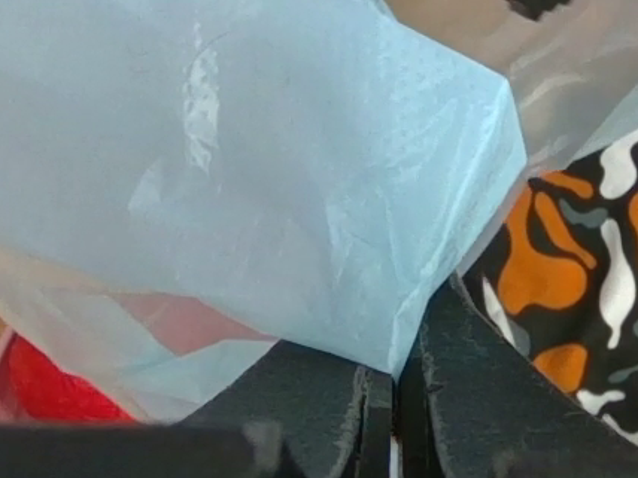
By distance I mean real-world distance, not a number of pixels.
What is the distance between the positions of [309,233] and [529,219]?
343mm

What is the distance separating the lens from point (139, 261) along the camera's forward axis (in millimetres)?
116

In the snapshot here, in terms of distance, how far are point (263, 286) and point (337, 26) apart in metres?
0.030

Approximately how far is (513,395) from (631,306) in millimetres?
371

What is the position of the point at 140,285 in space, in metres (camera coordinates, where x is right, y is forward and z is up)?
(-0.021, 0.117, -0.005)

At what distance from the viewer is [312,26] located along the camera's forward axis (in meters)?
0.107

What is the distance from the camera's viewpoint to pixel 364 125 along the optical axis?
0.344 ft

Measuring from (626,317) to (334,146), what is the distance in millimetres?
364

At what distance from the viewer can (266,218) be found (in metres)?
0.107

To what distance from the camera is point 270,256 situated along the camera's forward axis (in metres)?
0.107

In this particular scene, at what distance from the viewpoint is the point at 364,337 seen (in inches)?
3.94

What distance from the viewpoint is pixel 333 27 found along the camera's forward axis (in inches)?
4.20

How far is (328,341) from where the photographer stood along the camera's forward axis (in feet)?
0.332

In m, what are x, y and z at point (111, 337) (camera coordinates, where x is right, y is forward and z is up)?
(-0.027, 0.130, -0.012)

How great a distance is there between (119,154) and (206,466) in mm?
83

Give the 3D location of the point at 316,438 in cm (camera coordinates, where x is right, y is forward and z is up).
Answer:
(0.0, 7.8, -1.5)

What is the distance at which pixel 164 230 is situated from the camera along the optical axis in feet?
0.372
